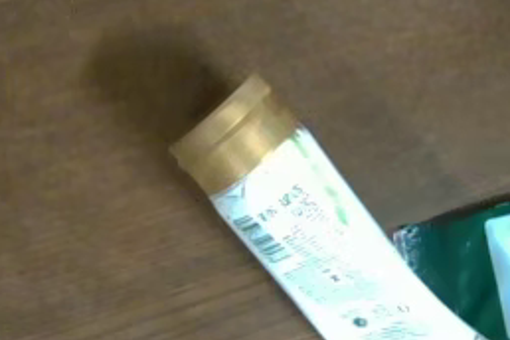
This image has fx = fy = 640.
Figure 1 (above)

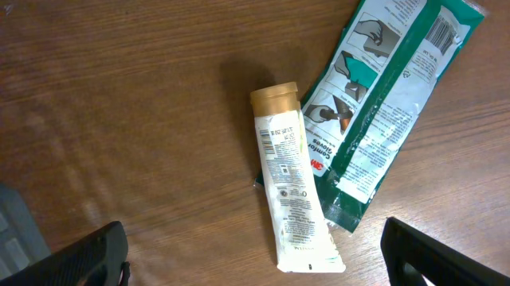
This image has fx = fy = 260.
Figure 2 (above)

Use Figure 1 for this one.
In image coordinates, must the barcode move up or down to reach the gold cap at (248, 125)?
up
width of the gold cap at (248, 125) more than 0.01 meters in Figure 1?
Yes
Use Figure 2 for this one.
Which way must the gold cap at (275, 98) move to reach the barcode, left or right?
right
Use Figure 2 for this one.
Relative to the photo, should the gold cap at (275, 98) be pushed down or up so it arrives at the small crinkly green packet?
up
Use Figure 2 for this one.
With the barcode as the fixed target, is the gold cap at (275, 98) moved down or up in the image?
up
